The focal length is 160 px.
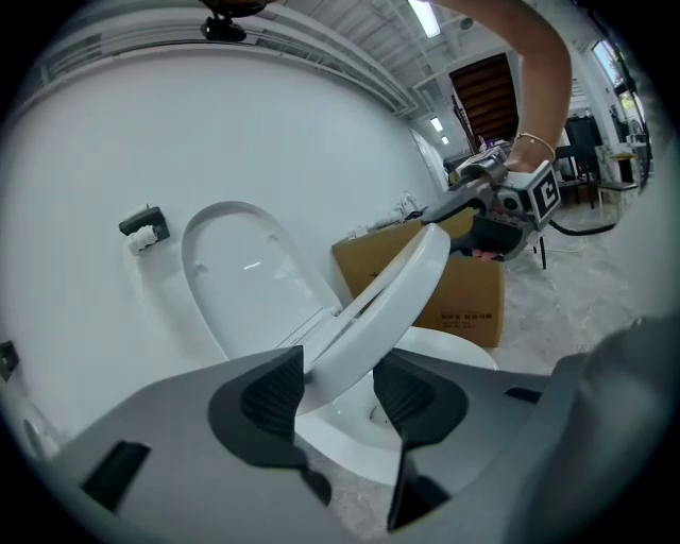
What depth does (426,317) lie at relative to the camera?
705mm

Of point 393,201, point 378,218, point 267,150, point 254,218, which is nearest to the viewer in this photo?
point 254,218

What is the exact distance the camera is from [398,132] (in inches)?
84.52

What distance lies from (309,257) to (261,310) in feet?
1.50

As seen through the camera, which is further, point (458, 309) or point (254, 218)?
point (458, 309)

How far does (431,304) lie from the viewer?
0.66 meters

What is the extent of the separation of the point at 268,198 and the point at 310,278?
495 millimetres

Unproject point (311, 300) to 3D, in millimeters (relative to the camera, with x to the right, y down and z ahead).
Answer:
(-104, 101, 565)

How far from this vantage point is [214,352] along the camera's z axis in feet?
1.44

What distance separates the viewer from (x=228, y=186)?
59.7 cm

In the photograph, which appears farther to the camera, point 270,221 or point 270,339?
point 270,221

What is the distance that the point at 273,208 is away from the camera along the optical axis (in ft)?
2.43

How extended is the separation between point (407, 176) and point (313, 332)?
2364 millimetres

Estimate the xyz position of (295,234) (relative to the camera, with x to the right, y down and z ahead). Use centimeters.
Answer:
(-23.6, -19.9, 81.4)

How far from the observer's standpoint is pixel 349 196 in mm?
1122

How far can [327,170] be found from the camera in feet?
3.31

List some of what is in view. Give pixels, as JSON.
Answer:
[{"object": "white toilet seat", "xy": [404, 277]}, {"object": "bowl", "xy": [456, 357]}]

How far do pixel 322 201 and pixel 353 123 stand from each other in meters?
1.18
